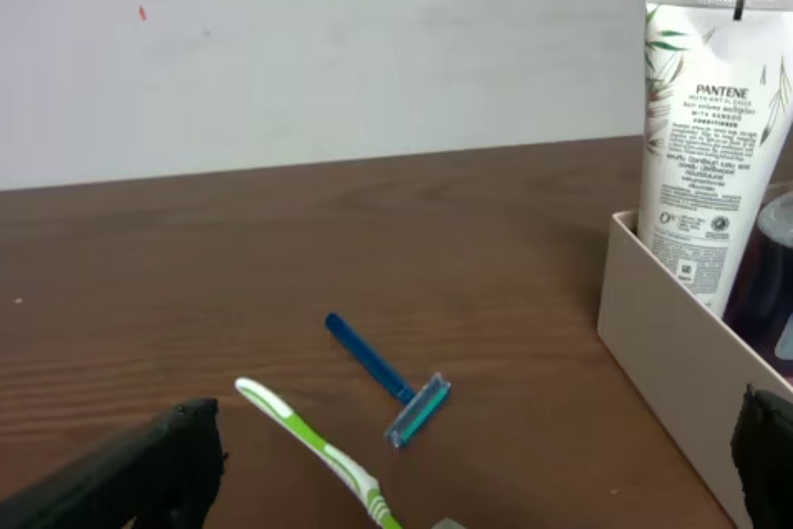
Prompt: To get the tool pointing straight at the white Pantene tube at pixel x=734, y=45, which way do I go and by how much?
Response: Approximately 11.4 cm right and 4.3 cm up.

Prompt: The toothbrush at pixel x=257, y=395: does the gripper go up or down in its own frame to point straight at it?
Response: Move down.

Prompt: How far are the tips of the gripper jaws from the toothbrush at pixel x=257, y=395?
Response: 25.0 cm from the fingertips.

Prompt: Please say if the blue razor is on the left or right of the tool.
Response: Left!

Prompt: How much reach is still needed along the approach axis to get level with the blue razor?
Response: That'd be 15.8 cm.

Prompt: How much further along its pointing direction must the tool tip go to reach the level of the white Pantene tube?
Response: Around 17.1 cm to go.

